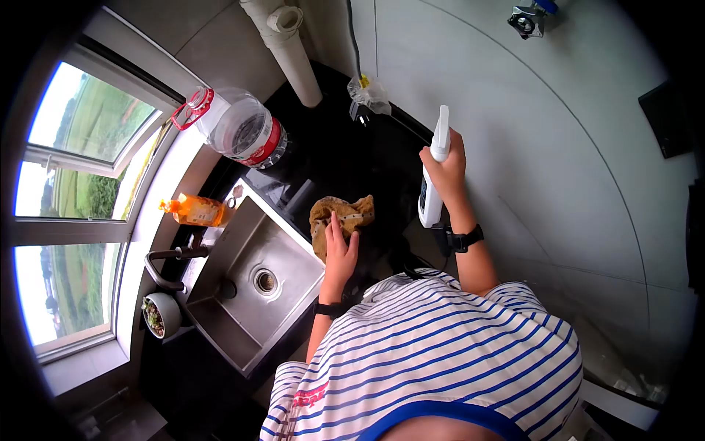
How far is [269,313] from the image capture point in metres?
0.86

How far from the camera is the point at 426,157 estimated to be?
360 mm

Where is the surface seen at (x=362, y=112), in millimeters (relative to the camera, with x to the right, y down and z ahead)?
(5, -253, 412)

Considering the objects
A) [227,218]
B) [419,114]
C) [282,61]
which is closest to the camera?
[282,61]

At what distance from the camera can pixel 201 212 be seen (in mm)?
569

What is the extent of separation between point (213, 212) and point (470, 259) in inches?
28.58

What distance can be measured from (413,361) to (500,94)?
559mm

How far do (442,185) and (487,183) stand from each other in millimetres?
276

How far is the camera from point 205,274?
0.73m

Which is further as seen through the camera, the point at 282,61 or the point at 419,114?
the point at 419,114

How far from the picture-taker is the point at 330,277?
0.46 meters

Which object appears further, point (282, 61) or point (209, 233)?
point (209, 233)

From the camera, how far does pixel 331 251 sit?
479 mm

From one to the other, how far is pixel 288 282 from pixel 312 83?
71.8 cm

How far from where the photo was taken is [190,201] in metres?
0.51

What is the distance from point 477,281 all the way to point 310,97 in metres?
0.66

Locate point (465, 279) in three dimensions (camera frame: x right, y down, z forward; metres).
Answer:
(0.200, 0.082, 0.391)

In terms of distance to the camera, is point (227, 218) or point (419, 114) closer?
point (419, 114)

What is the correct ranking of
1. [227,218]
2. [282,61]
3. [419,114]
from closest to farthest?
[282,61] < [419,114] < [227,218]

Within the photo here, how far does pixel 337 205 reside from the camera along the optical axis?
0.61 m

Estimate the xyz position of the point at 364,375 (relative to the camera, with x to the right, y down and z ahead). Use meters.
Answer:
(0.005, 0.147, 0.207)

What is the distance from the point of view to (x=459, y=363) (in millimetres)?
180

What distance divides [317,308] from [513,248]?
2.035 feet
